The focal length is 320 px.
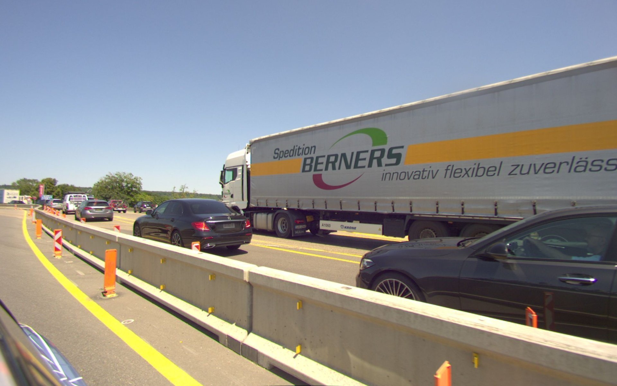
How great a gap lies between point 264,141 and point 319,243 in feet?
15.4

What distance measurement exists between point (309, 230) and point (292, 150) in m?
2.95

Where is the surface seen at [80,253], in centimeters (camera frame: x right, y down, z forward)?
(-571, 154, 822)

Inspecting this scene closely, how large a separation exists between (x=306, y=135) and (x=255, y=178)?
3983mm

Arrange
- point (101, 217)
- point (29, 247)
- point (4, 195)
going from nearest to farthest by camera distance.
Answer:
1. point (29, 247)
2. point (101, 217)
3. point (4, 195)

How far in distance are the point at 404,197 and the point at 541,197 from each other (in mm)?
2983

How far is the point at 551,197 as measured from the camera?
634cm

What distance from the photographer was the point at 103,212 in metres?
20.7

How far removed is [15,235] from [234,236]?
11.5m

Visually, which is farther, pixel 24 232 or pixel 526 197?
pixel 24 232

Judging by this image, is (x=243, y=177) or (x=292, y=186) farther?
(x=243, y=177)

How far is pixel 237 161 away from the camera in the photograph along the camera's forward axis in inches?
590

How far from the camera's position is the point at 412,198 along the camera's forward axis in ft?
27.6

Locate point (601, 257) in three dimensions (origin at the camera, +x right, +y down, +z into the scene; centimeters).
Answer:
(251, 54, 270)

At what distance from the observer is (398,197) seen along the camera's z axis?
28.5 feet

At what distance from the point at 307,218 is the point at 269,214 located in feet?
6.70

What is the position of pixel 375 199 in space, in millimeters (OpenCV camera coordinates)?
(2068, 204, 9254)

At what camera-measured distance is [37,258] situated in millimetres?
8175

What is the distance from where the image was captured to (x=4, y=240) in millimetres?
11633

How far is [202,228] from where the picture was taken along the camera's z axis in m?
7.60

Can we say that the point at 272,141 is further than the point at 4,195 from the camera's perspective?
No

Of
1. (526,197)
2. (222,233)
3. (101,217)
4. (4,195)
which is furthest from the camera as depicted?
(4,195)

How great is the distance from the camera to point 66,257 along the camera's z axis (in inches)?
324
